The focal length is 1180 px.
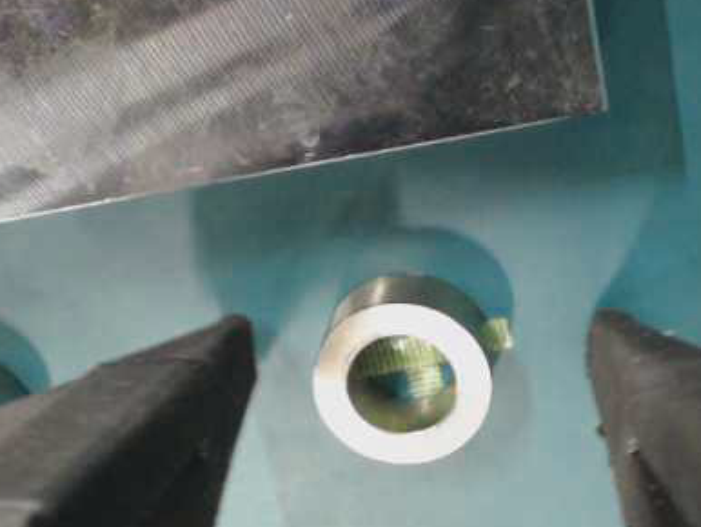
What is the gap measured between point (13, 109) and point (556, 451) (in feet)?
0.297

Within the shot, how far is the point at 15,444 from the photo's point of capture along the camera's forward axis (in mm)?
105

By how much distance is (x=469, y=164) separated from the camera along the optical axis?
160 millimetres

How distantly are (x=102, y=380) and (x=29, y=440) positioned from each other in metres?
0.018

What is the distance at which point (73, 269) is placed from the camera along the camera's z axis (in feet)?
0.572

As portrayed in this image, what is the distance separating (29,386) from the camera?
7.18 inches

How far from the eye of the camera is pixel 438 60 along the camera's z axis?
0.428 ft

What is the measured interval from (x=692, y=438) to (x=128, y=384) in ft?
0.186

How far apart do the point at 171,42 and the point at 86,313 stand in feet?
0.186

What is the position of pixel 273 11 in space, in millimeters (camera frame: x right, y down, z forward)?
(-8, -27, 131)

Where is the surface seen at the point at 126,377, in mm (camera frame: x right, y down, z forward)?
(-23, 12, 125)

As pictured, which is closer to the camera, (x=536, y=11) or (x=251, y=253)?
(x=536, y=11)

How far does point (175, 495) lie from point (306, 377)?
47mm

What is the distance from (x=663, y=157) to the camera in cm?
15.6

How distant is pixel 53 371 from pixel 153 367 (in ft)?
0.189

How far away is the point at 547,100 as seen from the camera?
130 millimetres

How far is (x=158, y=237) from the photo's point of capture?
17.1 centimetres

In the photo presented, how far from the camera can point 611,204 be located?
0.160 m

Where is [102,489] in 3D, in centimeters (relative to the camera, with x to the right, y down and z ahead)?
(-2.1, 1.9, 10.2)

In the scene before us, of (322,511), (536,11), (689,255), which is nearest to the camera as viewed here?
(536,11)

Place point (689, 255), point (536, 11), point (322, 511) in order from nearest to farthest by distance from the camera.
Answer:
point (536, 11)
point (689, 255)
point (322, 511)

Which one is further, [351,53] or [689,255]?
[689,255]

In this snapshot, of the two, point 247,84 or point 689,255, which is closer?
point 247,84
